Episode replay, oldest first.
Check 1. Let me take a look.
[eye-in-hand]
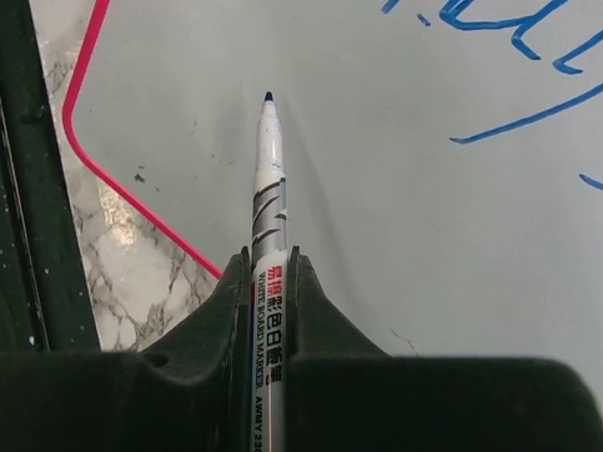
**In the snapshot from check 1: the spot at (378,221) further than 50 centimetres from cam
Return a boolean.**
false

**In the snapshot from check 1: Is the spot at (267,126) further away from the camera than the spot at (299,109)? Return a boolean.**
false

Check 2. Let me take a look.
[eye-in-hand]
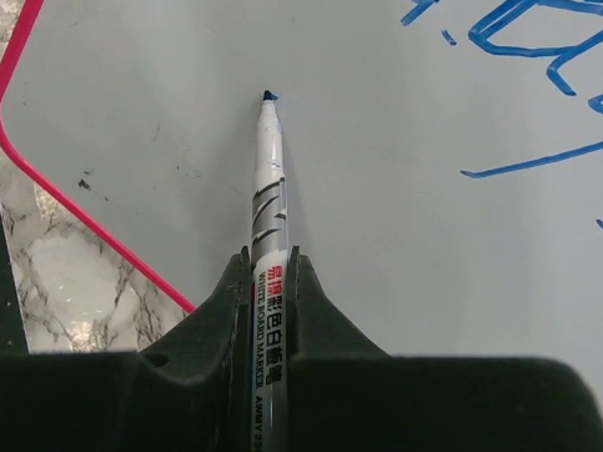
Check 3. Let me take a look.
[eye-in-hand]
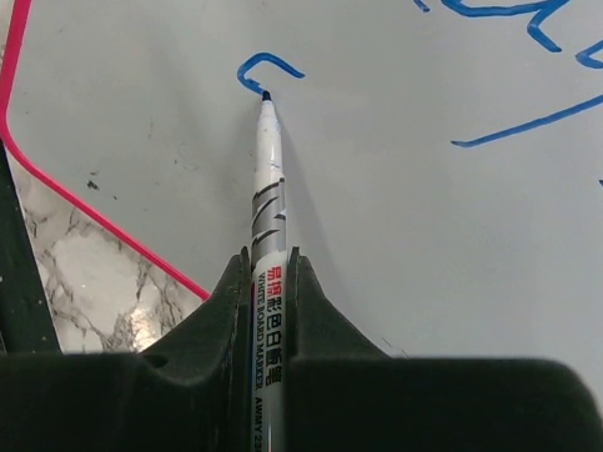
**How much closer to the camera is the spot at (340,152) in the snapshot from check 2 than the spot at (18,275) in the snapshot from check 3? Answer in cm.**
10.4 centimetres

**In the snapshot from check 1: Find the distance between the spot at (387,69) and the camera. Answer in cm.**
17.5 centimetres

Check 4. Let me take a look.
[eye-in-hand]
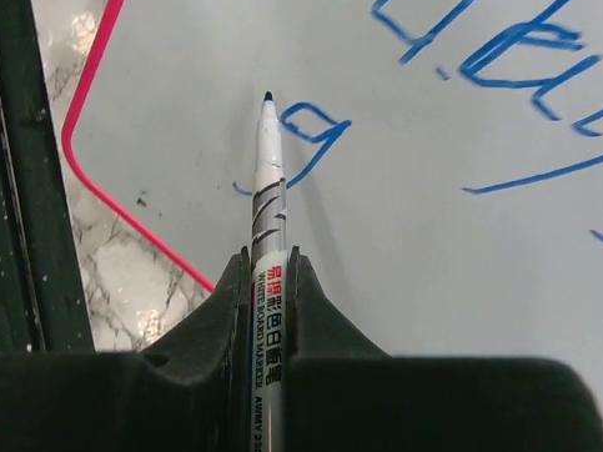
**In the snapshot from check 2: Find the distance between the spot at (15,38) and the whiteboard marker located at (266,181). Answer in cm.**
12.0 centimetres

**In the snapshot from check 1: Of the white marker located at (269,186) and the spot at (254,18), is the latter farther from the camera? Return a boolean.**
true

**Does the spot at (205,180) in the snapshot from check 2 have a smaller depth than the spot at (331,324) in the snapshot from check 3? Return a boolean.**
false

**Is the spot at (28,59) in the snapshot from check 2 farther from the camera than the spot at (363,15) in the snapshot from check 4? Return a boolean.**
true

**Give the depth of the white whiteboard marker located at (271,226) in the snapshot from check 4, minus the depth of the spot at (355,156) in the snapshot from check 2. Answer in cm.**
-3.5 centimetres

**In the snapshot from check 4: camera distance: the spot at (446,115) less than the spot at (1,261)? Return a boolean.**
true

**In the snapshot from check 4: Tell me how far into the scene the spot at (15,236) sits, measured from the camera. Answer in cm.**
30.0 centimetres

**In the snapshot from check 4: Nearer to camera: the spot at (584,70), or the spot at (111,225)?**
the spot at (584,70)

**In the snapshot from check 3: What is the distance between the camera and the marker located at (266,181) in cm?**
14.2 centimetres

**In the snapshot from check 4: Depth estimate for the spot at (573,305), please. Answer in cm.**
18.6 centimetres

